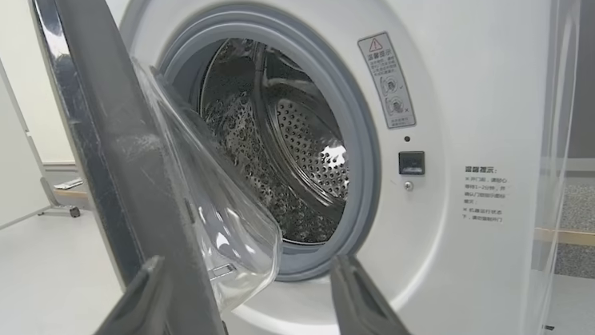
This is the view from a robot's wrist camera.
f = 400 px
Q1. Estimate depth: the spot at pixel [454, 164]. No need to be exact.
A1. 13 in

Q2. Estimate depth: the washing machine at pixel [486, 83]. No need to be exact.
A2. 12 in

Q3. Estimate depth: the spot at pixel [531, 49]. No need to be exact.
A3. 11 in

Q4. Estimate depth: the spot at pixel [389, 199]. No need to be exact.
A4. 16 in

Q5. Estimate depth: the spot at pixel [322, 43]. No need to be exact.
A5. 15 in

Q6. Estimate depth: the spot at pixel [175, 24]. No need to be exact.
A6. 18 in

